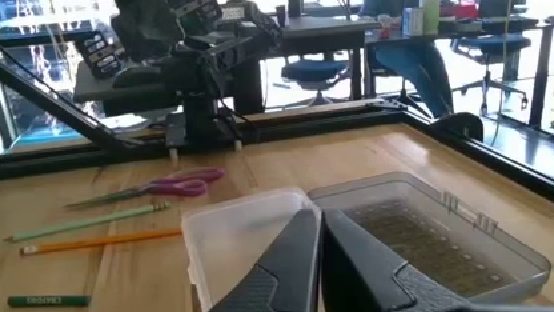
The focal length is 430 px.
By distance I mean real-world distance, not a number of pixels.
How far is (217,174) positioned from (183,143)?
0.392 feet

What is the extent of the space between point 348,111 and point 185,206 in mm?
404

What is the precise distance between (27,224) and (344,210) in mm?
382

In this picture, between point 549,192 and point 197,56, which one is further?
point 197,56

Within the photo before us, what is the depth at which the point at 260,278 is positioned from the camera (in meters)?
0.070

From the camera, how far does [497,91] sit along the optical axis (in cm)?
368.4

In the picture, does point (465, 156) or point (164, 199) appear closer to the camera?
point (164, 199)

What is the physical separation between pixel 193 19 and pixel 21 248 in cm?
34.7

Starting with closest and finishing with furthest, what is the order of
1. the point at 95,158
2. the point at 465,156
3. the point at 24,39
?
the point at 465,156 < the point at 95,158 < the point at 24,39

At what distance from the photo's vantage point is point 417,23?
94.52 inches

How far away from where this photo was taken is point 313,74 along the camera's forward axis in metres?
3.313

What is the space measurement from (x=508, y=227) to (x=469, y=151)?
19.9cm

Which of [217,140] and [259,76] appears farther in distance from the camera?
[259,76]

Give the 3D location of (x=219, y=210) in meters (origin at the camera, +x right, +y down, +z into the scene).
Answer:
(-0.061, 0.056, 0.454)

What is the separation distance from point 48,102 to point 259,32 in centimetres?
39.6

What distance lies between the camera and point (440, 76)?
8.850 feet

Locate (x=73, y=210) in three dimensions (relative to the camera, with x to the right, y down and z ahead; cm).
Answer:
(-26.0, 6.9, 55.2)

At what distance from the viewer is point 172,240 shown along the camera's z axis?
1.534ft

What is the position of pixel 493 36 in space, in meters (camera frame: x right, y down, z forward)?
(1.375, -0.758, 2.728)

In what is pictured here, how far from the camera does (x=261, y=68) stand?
3.542ft

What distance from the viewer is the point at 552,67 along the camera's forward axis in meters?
3.148

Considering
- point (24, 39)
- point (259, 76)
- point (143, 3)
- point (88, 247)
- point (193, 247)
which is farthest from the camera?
point (24, 39)

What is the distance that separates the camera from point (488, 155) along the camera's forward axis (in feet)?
1.943
